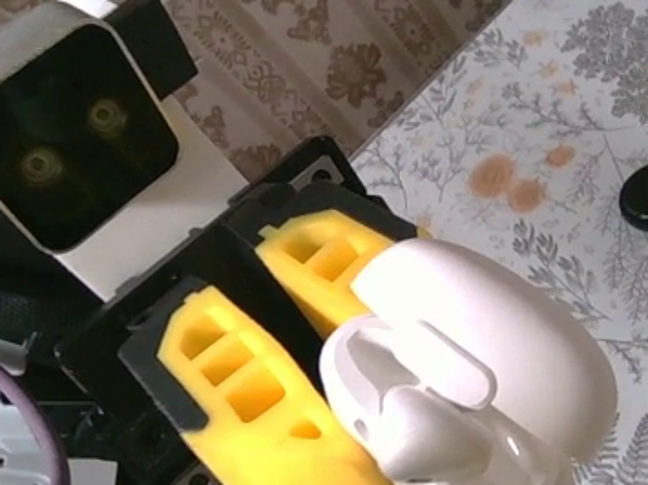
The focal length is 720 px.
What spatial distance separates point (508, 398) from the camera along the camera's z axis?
0.320ft

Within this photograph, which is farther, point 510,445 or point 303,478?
point 303,478

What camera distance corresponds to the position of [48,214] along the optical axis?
16.0 cm

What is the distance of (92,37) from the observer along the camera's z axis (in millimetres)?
150

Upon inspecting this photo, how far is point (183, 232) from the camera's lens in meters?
0.20

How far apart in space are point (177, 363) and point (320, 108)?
609 mm

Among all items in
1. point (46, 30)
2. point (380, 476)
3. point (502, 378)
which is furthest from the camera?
point (46, 30)

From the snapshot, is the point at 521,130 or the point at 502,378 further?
the point at 521,130

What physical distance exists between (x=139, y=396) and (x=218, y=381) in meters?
0.04

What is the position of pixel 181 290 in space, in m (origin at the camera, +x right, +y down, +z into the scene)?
(-0.033, 0.011, 0.166)

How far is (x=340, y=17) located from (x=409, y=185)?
0.620 feet

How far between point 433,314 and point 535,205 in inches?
17.59

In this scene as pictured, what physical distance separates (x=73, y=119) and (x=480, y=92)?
20.53 inches

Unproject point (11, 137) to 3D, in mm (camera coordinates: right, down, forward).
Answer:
(-64, -22, 148)

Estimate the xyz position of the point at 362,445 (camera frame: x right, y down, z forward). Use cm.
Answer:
(0.6, 3.4, 11.8)

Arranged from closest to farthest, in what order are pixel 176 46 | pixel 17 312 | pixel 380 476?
pixel 380 476
pixel 176 46
pixel 17 312

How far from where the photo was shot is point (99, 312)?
0.579ft

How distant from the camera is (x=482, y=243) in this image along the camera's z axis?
0.54 meters

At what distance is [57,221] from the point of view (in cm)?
16.2

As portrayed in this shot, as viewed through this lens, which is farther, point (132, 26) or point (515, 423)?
point (132, 26)

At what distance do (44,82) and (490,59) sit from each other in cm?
55.2

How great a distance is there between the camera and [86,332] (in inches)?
6.73

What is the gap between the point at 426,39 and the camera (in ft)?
2.43
